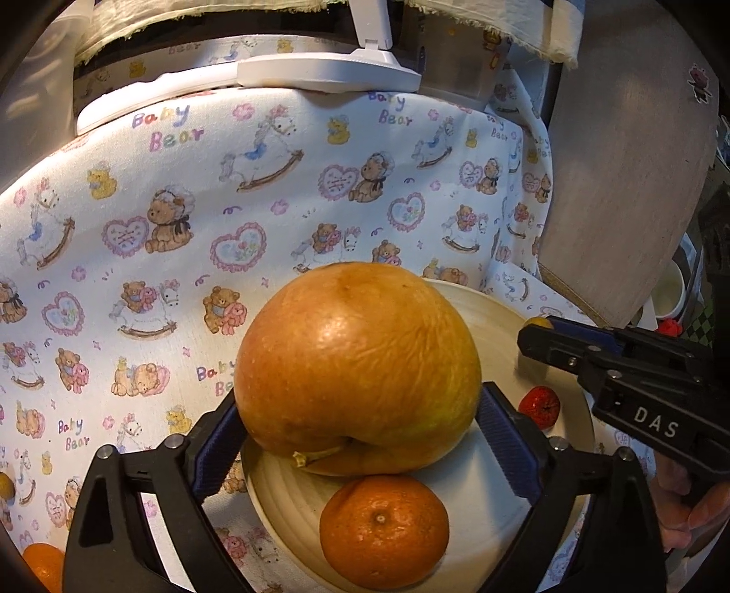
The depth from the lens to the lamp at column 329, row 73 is 10.1 centimeters.
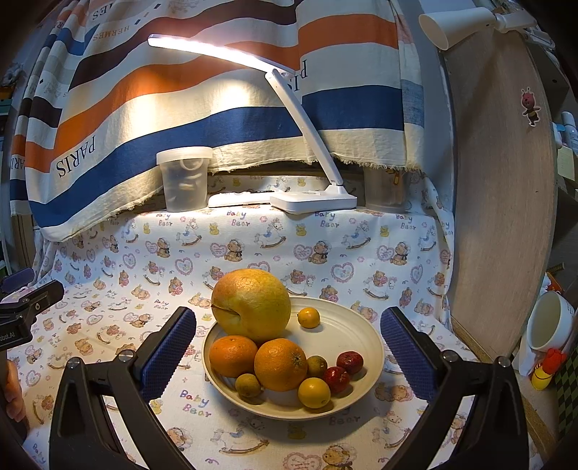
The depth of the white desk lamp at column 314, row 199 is 31.7 centimeters.
